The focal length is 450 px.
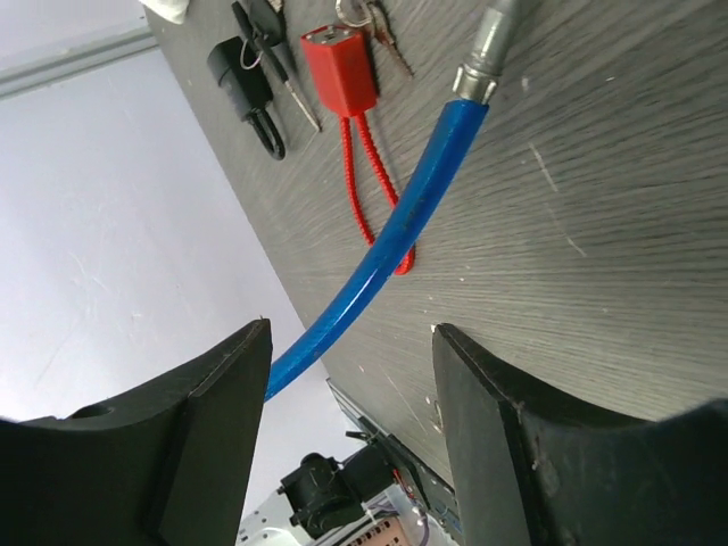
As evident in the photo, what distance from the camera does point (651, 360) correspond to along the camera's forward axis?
0.13 metres

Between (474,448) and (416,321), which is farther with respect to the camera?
(416,321)

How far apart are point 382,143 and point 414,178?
0.09 m

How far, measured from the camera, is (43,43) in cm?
71.0

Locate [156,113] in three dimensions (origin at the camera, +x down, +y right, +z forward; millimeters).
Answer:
(-301, -367, 808)

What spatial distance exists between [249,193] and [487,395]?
0.61m

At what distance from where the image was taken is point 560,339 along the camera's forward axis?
16.6 centimetres

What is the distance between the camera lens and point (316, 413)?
0.92 m

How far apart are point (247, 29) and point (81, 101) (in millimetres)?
662

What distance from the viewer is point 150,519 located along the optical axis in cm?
6.8

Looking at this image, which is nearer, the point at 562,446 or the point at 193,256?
the point at 562,446

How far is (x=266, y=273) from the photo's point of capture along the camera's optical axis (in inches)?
34.26

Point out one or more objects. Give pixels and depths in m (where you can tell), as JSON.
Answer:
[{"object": "red padlock", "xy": [338, 66], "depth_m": 0.180}, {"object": "cable", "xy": [398, 222]}]

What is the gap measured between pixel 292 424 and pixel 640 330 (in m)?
0.84

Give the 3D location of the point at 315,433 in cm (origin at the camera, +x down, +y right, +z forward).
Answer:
(31.9, -8.6, 91.3)

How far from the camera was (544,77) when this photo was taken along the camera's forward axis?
0.388 feet

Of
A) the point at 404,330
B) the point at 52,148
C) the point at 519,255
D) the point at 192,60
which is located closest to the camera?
the point at 519,255

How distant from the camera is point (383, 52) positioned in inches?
7.03
